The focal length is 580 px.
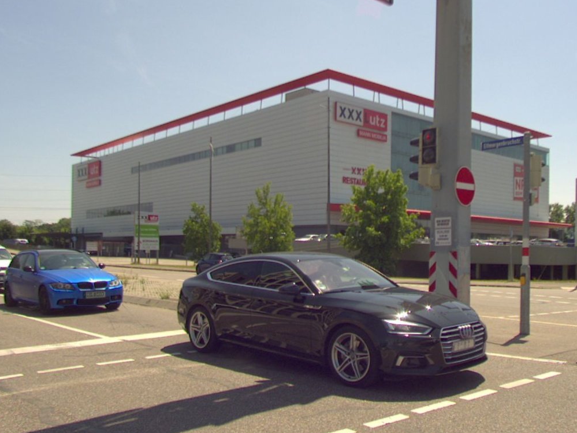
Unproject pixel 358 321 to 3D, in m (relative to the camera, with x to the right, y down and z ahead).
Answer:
(0.73, 1.05, 5.87)

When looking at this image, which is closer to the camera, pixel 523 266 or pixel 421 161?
pixel 421 161

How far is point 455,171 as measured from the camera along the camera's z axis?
27.7ft

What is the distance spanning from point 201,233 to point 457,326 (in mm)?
55998

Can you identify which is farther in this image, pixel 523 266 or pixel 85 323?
pixel 85 323

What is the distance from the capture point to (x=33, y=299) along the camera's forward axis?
1343 cm

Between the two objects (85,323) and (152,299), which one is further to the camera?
(152,299)

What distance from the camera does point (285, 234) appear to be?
173 ft

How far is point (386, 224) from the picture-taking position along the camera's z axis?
39366mm

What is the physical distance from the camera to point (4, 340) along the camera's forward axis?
30.9ft

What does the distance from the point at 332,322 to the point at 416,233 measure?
120 ft

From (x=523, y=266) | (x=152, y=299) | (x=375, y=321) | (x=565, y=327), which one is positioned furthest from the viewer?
(x=152, y=299)

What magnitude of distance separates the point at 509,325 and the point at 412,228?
28.4 meters

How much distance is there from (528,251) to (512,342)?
1793 millimetres

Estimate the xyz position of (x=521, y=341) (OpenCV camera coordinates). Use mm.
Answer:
(3732, 1944, 9080)

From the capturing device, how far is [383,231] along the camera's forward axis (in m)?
40.5

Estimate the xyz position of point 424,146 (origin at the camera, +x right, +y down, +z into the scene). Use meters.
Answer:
(2.10, -1.04, 8.88)

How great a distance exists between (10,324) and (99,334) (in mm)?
2948

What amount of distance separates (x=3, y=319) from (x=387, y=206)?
103 ft

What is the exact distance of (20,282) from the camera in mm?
13995

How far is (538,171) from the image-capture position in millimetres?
10190

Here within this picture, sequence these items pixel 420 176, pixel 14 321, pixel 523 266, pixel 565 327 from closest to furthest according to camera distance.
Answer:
pixel 420 176, pixel 523 266, pixel 565 327, pixel 14 321

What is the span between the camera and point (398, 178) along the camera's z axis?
40.7 m
